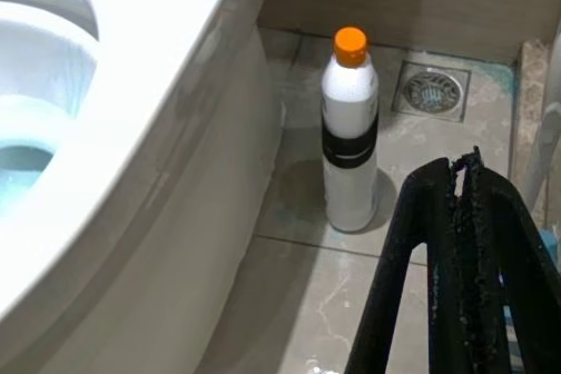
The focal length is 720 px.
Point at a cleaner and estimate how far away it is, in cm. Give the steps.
Pixel: (351, 131)
Edge pixels: (321, 129), (377, 129)
Span in pixels = 377 - 321 = 56 px
Real span ~ 5.9 cm
Depth = focal length * real span / span in pixels = 720 * 5.9 / 56 = 75.9 cm
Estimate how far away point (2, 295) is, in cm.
38.4
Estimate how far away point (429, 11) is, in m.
1.009
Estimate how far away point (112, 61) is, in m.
0.482
